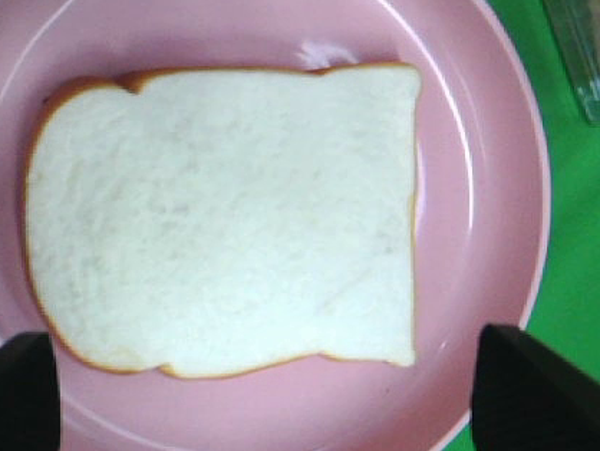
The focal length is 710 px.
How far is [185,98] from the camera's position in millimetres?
209

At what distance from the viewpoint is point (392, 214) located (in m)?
0.238

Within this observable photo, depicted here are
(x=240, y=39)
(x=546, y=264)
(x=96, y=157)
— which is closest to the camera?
(x=96, y=157)

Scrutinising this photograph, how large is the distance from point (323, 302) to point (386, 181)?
0.045 metres

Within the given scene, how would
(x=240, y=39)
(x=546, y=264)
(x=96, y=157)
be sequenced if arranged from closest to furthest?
(x=96, y=157)
(x=240, y=39)
(x=546, y=264)

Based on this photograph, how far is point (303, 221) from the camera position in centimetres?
22.6

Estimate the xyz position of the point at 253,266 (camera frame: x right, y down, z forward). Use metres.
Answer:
(-0.015, 0.013, 0.224)

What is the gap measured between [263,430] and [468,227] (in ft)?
0.348

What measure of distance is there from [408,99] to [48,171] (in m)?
0.120

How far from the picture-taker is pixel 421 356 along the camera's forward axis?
0.895 feet

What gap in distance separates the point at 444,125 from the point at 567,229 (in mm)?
83

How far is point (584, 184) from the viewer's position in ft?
0.998

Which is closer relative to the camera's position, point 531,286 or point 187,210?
point 187,210

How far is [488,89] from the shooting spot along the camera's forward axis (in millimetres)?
252

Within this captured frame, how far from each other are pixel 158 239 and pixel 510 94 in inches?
5.18

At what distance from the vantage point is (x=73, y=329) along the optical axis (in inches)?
8.40

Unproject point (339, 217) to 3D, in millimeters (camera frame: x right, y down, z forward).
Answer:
(13, -3, 231)

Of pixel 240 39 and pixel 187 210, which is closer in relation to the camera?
pixel 187 210

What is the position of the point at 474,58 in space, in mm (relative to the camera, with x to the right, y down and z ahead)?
(60, -58, 248)

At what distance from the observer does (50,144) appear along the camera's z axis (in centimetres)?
20.3

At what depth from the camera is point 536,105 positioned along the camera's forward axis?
9.85 inches

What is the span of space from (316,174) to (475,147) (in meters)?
0.071

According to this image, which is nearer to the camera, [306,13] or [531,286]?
[306,13]
